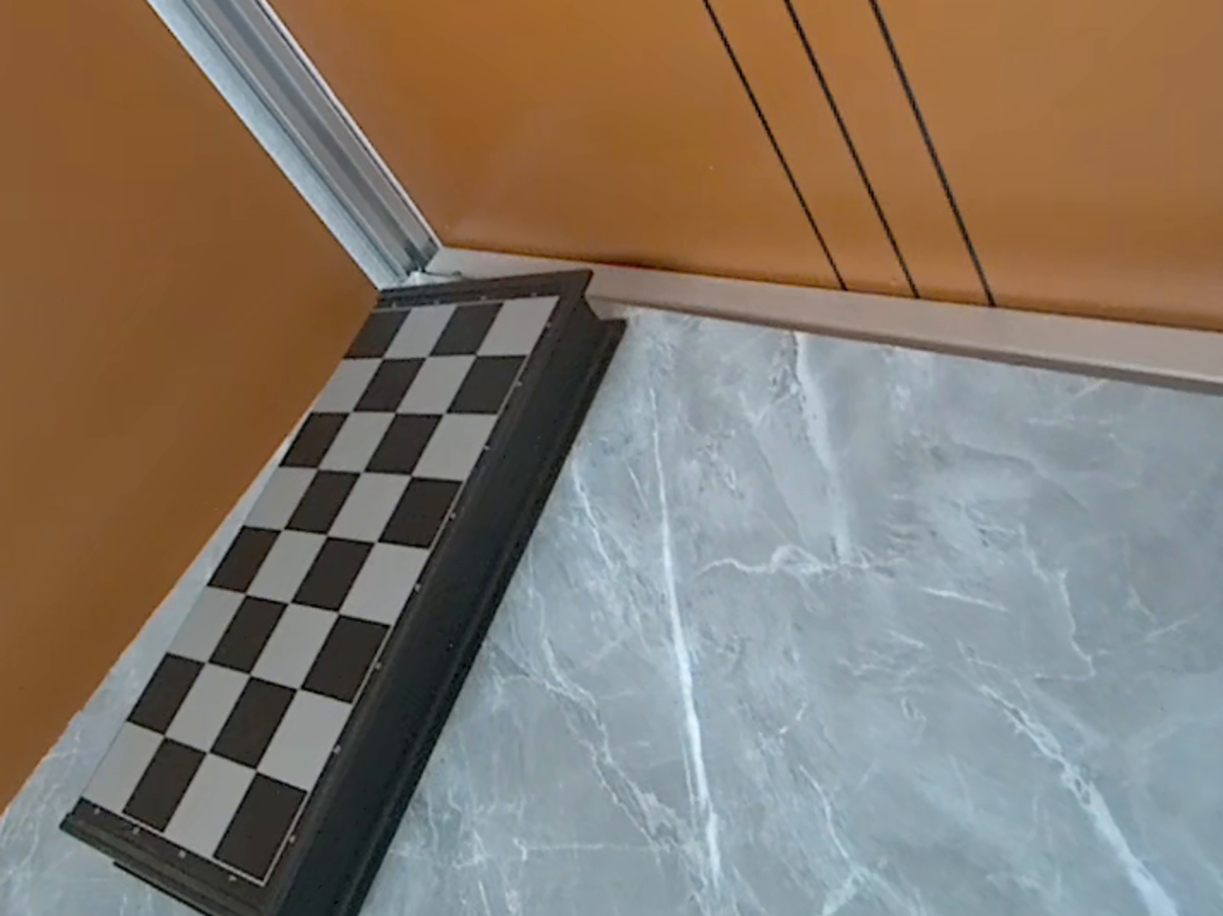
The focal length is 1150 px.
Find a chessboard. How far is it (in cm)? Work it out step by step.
Location: (249, 793)
Endpoints: (192, 905), (537, 276)
Size in the image = √((537 - 192)² + (905 - 276)²) = 717 px
True size ≈ 31.2 cm
Distance from the camera = focal length · true size / size in the image = 1150 · 31.2 / 717 = 50.0 cm
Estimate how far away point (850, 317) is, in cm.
52.0
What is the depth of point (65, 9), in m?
0.661
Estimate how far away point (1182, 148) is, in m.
0.385
